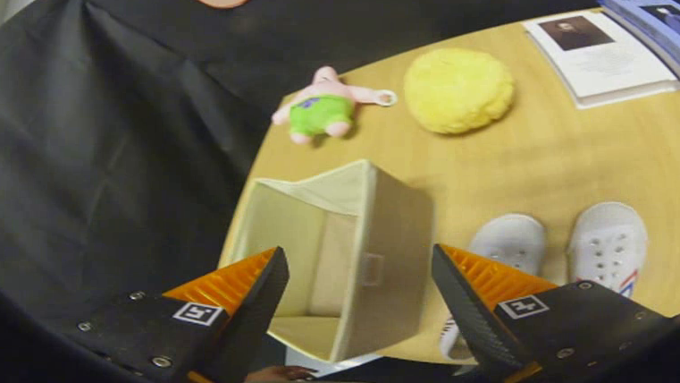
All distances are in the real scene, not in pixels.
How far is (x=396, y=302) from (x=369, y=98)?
16.80 inches

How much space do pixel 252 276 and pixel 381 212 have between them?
6.64 inches

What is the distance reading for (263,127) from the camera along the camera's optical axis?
1.080 meters

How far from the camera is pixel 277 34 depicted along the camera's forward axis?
0.681 m

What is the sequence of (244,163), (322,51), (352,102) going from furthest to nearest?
(244,163), (322,51), (352,102)

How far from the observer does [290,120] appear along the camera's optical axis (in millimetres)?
538

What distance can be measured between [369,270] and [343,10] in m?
0.663

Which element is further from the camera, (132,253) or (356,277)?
(132,253)

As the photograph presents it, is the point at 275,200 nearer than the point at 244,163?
Yes

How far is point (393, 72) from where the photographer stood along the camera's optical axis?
572mm

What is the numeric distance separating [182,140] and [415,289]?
3.057 feet

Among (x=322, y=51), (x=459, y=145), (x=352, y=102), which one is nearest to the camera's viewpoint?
(x=459, y=145)

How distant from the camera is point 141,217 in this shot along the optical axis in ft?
2.610

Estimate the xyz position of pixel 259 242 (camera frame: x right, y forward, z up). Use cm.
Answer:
(-10.8, 38.0, -8.0)

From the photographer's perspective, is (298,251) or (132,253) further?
(132,253)

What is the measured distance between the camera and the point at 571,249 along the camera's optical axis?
0.751 ft

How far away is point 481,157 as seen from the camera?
1.178 feet

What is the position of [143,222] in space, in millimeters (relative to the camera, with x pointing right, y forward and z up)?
(-639, 800, -140)

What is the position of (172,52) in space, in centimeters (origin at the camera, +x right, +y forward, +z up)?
(-58.1, 76.8, 51.0)

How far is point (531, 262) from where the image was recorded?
24.8 cm

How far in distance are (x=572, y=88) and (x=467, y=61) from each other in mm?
160

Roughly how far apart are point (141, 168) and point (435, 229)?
2.909 feet

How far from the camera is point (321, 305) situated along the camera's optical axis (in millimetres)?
411
